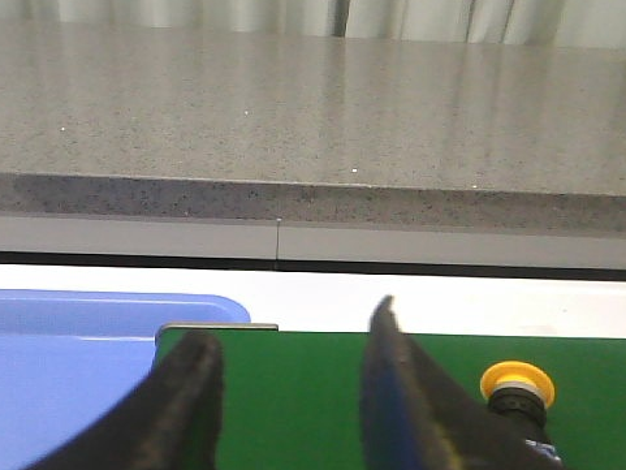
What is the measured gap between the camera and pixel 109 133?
25.94 inches

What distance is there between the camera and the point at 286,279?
609mm

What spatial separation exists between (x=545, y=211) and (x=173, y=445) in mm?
559

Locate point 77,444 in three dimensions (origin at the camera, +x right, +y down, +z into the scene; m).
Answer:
(-0.028, 0.025, 0.076)

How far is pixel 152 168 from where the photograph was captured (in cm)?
58.6

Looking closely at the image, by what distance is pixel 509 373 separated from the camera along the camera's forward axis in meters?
0.38

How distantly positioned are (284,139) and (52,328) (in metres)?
0.30

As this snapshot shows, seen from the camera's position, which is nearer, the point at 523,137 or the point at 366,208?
the point at 366,208

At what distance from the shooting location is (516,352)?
0.42m

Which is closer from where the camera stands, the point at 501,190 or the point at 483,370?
the point at 483,370

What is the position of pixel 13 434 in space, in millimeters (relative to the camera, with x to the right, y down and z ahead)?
(-198, 132, 423)

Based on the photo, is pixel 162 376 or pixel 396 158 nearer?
pixel 162 376

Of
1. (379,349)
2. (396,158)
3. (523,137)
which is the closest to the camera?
(379,349)

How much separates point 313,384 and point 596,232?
350mm

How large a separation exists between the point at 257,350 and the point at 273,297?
172 mm

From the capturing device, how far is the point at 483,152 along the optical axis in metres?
0.66

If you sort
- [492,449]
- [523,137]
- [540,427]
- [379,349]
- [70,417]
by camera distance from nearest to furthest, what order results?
[492,449] < [379,349] < [540,427] < [70,417] < [523,137]

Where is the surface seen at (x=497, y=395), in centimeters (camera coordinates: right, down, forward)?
(10.4, 9.0, 36.5)

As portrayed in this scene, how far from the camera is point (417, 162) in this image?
63.0 cm

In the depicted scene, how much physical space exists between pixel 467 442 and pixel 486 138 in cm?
65.8

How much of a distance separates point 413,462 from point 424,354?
0.02 m

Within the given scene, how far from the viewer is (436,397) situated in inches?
3.51

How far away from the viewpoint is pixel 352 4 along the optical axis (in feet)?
3.45
